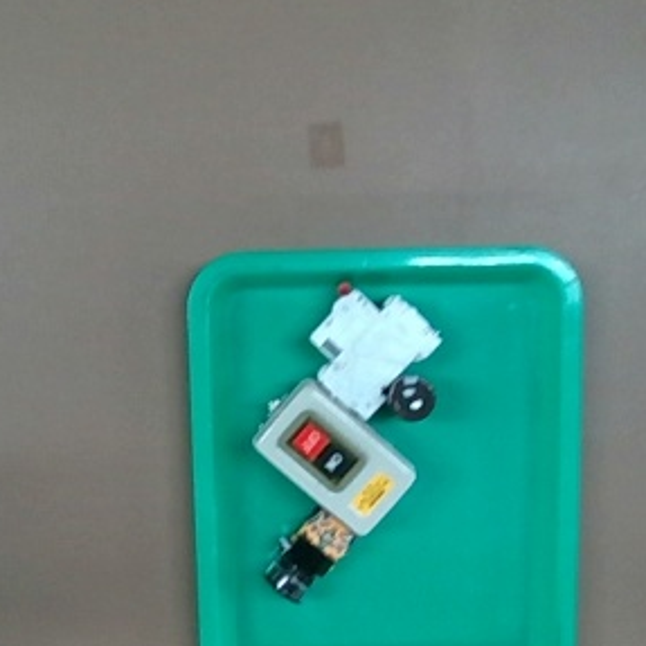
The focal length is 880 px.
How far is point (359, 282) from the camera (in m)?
0.60
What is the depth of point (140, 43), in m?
0.58
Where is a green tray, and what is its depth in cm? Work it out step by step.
Pixel: (444, 622)
Edge pixels: (193, 490), (578, 482)
Size in the image = √((578 − 193)² + (490 − 482)²) = 385 px
True size ≈ 26.4 cm
Distance from the camera = focal length × true size ÷ size in the image = 880 × 26.4 ÷ 385 = 60.3 cm
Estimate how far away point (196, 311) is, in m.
0.57
